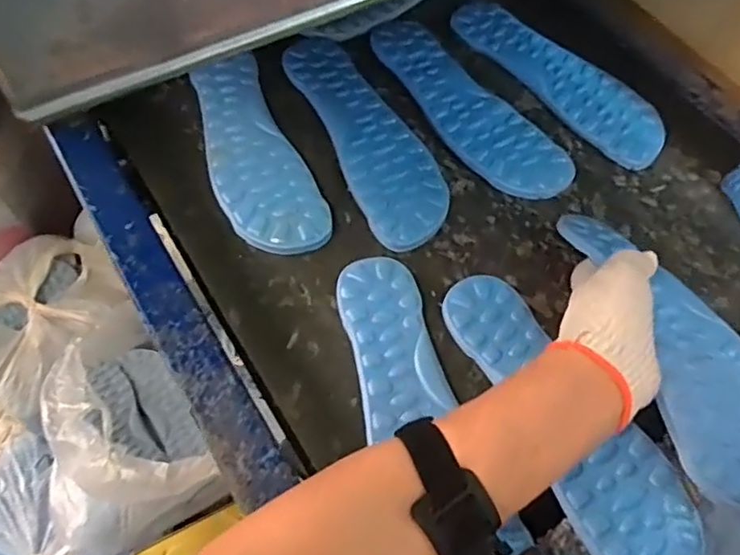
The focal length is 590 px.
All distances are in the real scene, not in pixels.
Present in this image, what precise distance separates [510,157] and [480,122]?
0.05m

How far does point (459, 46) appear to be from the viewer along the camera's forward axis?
0.61m

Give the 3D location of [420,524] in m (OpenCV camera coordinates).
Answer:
(0.023, 0.114, 0.273)

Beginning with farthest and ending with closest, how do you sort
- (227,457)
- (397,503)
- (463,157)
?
(463,157) > (227,457) > (397,503)

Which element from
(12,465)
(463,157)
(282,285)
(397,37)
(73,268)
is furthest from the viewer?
(73,268)

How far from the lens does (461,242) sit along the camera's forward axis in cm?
50.2

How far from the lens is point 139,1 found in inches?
11.45

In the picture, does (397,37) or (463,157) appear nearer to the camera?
(463,157)

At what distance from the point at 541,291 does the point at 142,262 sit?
32.0 cm

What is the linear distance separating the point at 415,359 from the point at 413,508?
168mm

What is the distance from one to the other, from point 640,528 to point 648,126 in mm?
362

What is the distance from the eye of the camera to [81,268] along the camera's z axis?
990 millimetres

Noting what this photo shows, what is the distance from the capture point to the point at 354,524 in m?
0.26

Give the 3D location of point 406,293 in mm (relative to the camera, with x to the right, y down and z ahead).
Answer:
(28, 12, 463)

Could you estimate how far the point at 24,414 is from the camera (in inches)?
34.83

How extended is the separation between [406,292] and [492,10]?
361 mm

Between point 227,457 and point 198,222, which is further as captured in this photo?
point 198,222

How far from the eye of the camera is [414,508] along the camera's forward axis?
10.87 inches

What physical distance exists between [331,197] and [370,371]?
0.16m

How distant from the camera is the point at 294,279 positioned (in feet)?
1.53

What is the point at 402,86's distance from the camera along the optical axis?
57.4cm

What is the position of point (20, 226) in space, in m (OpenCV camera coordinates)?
(-0.641, -0.093, 1.067)
